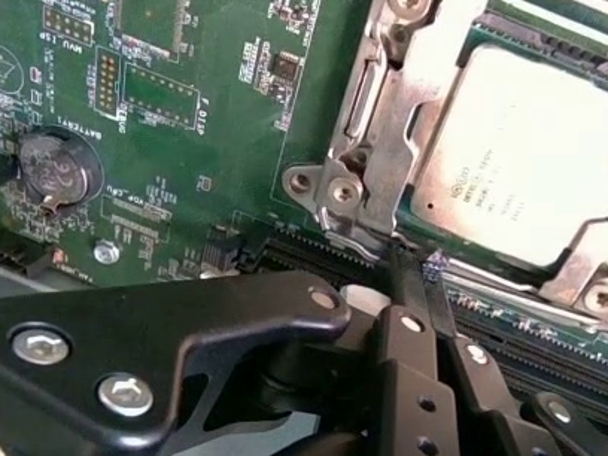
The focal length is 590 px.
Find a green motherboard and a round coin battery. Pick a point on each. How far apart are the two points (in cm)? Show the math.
Green motherboard: at (187, 85), depth ≈ 14.5 cm
Round coin battery: at (55, 166), depth ≈ 16.0 cm
Gap across the image ≈ 4.3 cm
Depth gap = 16.0 − 14.5 = 1.5 cm
Distance = √(gap across the image² + depth gap²) = √(4.3² + 1.5²) = 4.6 cm
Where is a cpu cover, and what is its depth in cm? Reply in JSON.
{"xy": [386, 114], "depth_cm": 13.2}
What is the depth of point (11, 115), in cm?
16.1
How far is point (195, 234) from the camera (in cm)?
17.0
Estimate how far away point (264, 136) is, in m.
0.15
